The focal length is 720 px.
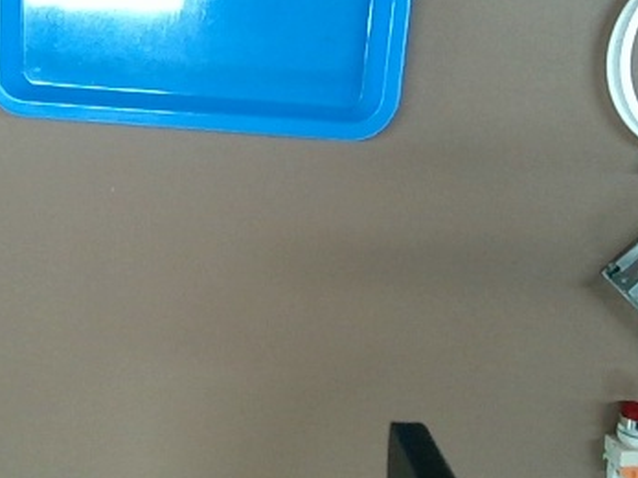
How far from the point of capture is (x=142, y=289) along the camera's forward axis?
24.29 inches

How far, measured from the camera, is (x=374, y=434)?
0.675 meters

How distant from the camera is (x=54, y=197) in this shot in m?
0.588

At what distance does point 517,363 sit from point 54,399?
1.374ft

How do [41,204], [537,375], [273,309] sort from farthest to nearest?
[537,375], [273,309], [41,204]

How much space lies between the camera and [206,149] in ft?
1.940

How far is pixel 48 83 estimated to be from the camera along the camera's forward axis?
1.846ft

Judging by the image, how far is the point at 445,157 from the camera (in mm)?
615

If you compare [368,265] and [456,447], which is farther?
[456,447]

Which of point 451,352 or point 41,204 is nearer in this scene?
point 41,204

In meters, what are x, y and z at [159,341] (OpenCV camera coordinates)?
(-0.143, 0.091, 0.631)

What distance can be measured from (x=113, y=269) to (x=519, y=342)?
14.35 inches

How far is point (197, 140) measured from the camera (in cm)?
58.9

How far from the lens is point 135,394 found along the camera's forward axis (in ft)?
2.104

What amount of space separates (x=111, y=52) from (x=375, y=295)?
0.307 metres

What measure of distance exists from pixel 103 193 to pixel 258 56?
0.175 m

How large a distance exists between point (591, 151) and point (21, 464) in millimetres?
580

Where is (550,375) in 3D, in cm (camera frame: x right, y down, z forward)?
(20.3, 12.1, 67.6)

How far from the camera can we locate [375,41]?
1.881 feet

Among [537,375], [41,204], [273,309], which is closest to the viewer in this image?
[41,204]

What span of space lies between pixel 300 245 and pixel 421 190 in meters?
0.113

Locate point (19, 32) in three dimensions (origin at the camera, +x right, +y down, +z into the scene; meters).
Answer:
(-0.244, -0.169, 0.546)
